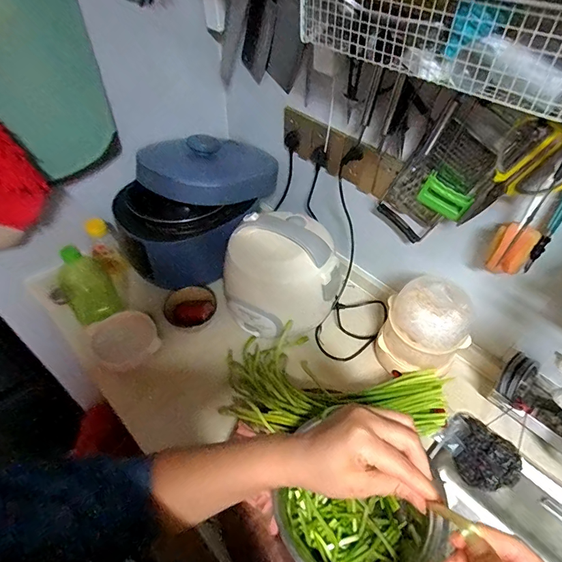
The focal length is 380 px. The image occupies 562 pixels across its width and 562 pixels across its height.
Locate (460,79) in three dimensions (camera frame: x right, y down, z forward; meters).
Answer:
(0.188, -0.212, 0.404)

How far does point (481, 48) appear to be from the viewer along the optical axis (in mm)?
375

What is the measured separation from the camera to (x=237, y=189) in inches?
35.41

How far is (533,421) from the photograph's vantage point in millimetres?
644

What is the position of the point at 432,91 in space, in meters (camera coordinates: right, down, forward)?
(0.220, -0.275, 0.558)

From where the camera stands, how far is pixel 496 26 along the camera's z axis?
357mm

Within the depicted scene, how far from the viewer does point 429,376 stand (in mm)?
699

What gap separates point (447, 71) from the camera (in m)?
0.41

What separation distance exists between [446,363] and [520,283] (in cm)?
19.4

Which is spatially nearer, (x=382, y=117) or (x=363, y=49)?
(x=363, y=49)

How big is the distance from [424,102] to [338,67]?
0.508 feet

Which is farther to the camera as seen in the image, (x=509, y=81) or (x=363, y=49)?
(x=363, y=49)

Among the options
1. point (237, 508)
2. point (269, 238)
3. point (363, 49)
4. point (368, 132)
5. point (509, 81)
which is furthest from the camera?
point (269, 238)

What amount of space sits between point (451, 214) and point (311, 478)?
472mm

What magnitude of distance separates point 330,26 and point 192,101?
596mm

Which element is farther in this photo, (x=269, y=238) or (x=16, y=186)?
(x=16, y=186)

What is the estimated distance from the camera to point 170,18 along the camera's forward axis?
746 mm

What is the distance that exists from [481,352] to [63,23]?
0.94m

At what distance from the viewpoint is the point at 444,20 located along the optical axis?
38.4 cm

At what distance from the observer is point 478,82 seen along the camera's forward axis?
1.292ft

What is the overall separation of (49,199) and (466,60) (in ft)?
2.85

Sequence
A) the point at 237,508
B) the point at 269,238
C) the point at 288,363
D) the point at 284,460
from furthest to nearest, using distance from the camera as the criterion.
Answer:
the point at 288,363
the point at 269,238
the point at 237,508
the point at 284,460

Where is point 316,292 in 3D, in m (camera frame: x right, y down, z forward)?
(0.066, 0.022, 0.721)
